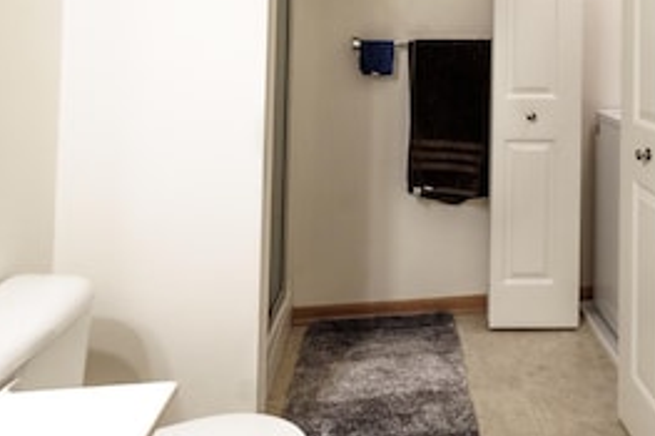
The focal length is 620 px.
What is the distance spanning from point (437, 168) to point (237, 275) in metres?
1.20

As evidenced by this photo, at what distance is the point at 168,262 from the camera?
1791mm

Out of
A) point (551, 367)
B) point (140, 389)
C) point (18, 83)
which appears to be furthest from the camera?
point (551, 367)

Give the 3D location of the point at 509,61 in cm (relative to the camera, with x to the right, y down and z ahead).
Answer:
(77, -67, 247)

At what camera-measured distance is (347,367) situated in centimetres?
252

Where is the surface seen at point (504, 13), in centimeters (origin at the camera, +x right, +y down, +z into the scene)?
(75, -87, 244)

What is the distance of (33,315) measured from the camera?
137 cm

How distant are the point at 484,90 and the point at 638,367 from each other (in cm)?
135

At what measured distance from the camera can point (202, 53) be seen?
1692 mm

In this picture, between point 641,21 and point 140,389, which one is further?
point 641,21

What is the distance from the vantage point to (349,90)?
2.82m

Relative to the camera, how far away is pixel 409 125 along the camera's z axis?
2.77 m

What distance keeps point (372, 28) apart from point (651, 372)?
1.84 metres

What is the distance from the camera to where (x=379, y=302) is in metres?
2.97

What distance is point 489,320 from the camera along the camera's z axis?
2.71 meters

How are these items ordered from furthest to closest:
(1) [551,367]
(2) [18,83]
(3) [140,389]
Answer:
(1) [551,367]
(2) [18,83]
(3) [140,389]

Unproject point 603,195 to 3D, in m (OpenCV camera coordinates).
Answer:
(1.26, -0.09, 2.62)

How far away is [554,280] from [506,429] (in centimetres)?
81

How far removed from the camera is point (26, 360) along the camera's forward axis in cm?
128

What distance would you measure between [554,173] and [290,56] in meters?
1.26

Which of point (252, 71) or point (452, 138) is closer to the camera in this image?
point (252, 71)

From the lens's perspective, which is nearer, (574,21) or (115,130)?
(115,130)

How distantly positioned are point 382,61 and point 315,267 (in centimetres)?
99
